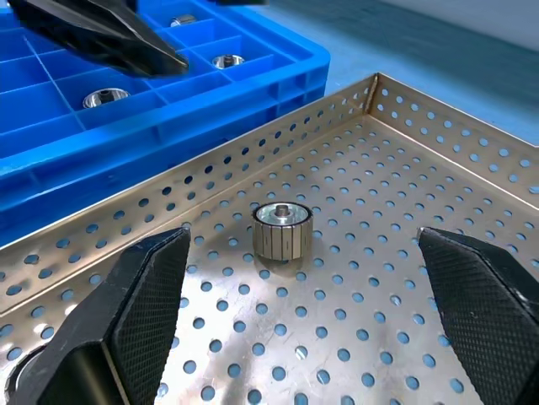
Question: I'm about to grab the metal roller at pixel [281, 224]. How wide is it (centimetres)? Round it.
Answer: Around 3 centimetres.

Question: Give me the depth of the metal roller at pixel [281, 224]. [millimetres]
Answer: Around 181 millimetres.

